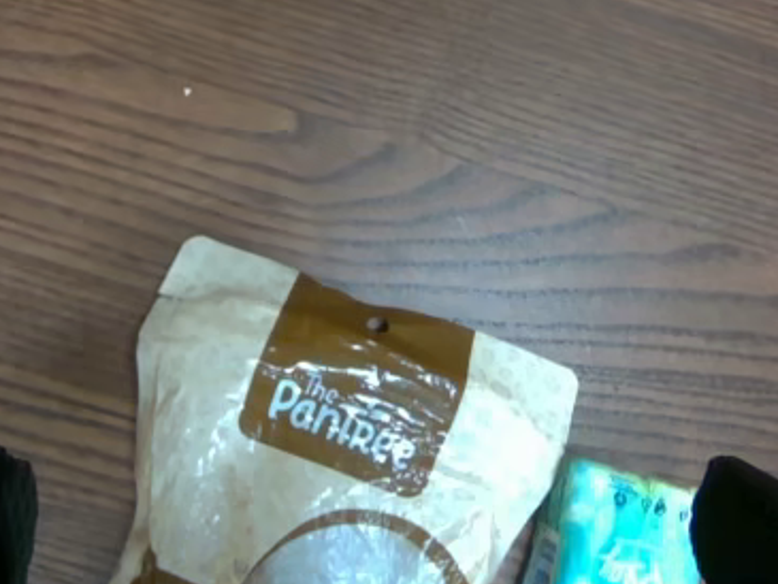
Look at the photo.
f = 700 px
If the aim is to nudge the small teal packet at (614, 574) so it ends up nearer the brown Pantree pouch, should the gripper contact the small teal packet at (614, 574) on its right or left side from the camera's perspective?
right
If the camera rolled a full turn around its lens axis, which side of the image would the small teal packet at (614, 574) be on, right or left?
right
